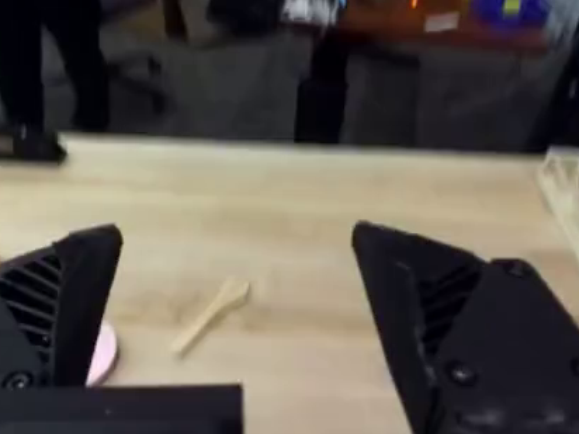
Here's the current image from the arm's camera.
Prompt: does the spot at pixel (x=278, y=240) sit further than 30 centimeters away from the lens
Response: Yes

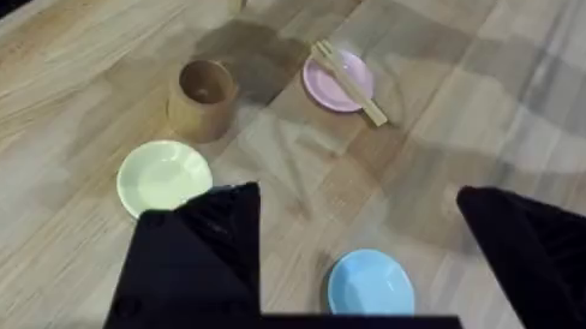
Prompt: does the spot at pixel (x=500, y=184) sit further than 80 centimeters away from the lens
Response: No

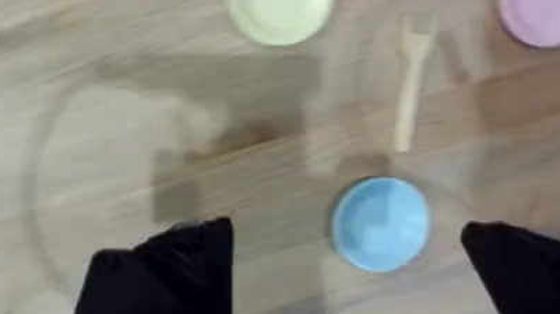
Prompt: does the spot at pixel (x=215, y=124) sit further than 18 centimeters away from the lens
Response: Yes

